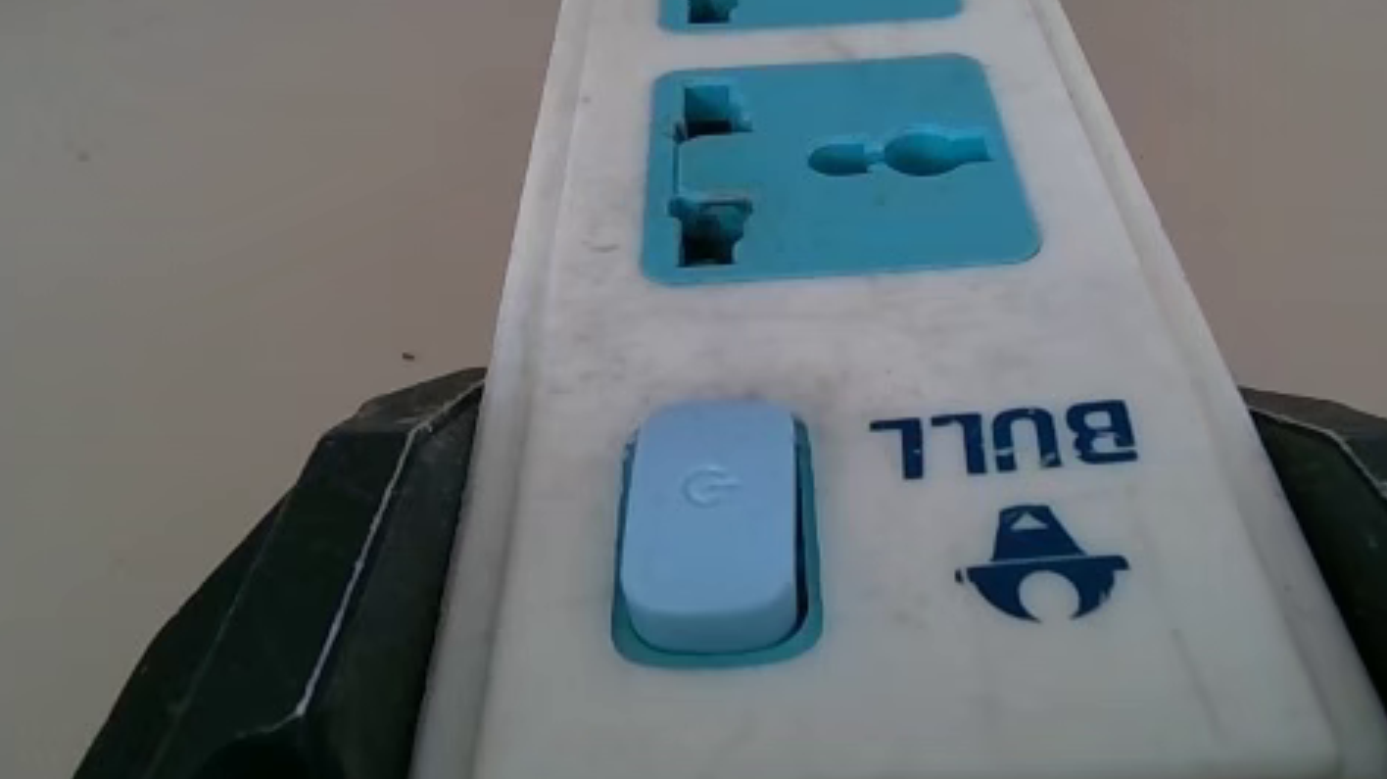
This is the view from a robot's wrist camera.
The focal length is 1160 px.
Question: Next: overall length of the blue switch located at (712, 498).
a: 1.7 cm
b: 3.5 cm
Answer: a

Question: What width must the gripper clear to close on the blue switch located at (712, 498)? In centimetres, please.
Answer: 1.1 cm

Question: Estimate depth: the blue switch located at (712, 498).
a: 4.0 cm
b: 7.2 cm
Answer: b

